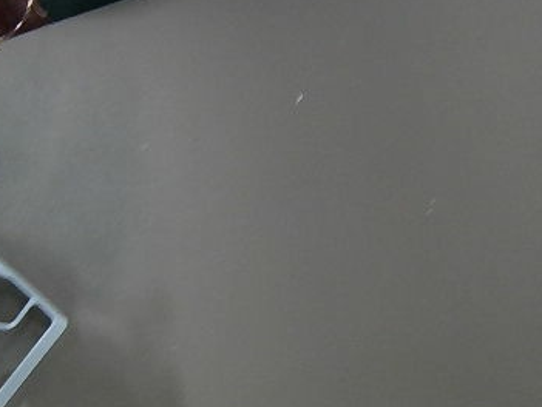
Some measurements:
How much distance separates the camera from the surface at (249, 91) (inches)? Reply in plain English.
Estimated at 20.2 inches.
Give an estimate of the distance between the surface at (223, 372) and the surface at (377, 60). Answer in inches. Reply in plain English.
It's about 9.1 inches.
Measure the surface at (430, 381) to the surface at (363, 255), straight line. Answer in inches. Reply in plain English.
That's roughly 3.5 inches.
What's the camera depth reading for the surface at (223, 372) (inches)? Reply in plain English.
About 17.7 inches.
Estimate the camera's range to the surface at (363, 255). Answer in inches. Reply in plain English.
The depth is 17.6 inches.
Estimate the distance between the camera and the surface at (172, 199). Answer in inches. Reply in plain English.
Close to 19.9 inches.
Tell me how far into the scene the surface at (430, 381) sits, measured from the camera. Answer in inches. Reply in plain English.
Close to 16.0 inches.
